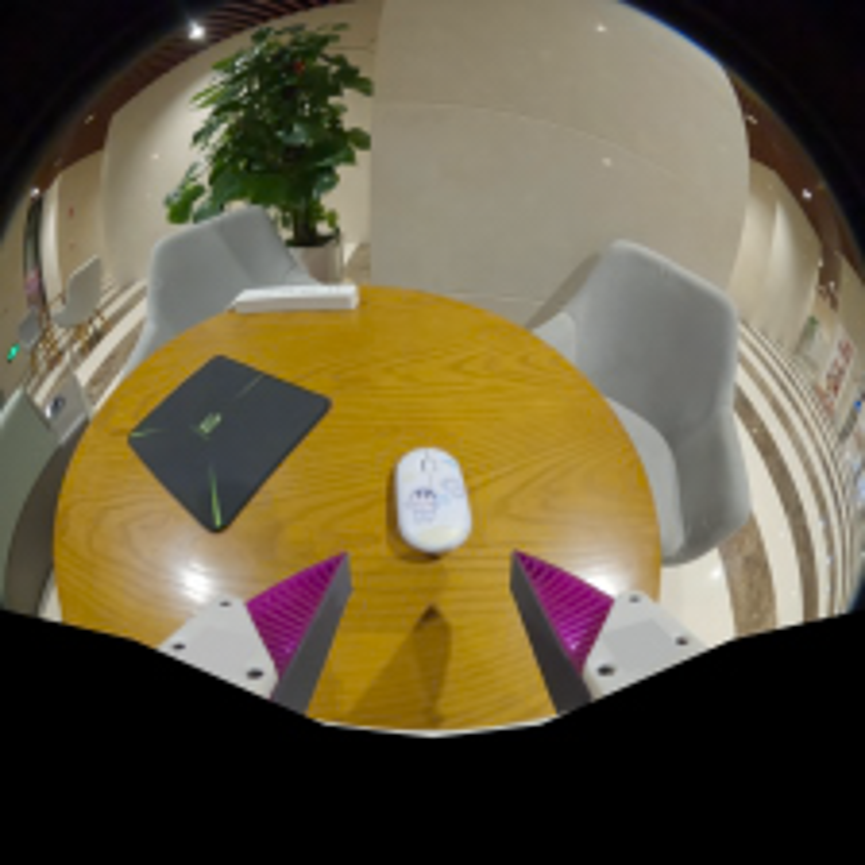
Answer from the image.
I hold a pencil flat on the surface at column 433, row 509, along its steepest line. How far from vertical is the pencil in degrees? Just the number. 89
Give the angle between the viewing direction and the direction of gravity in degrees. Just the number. 43
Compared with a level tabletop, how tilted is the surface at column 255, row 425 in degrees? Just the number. 1
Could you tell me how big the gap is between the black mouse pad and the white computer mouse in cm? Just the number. 11.9
